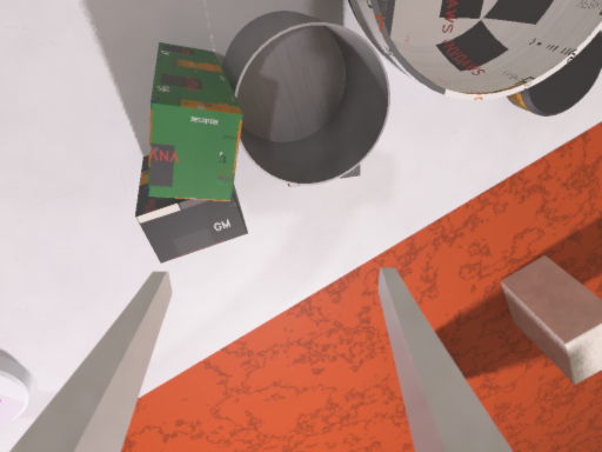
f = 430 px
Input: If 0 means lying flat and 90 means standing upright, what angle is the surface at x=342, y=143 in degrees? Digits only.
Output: 89
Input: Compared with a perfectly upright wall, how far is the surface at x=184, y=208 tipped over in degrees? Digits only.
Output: 89
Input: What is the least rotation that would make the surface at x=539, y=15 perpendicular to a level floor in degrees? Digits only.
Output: 11
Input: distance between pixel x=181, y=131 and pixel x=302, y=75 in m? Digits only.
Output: 0.19
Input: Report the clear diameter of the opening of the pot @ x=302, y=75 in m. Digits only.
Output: 0.11
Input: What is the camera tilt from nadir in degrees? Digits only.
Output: 34
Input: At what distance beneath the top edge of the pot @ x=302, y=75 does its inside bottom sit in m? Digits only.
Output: 0.08
